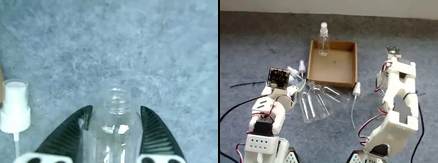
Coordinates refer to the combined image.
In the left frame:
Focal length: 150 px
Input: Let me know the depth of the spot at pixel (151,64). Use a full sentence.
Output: The z-distance from the camera to the spot at pixel (151,64) is 121 mm.
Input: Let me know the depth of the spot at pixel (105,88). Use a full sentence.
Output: The z-distance from the camera to the spot at pixel (105,88) is 130 mm.
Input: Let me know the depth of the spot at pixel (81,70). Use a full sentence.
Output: The z-distance from the camera to the spot at pixel (81,70) is 124 mm.
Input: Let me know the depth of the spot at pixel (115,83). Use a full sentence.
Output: The z-distance from the camera to the spot at pixel (115,83) is 128 mm.
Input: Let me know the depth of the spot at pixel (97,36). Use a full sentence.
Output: The z-distance from the camera to the spot at pixel (97,36) is 114 mm.
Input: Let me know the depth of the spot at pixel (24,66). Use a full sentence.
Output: The z-distance from the camera to the spot at pixel (24,66) is 123 mm.
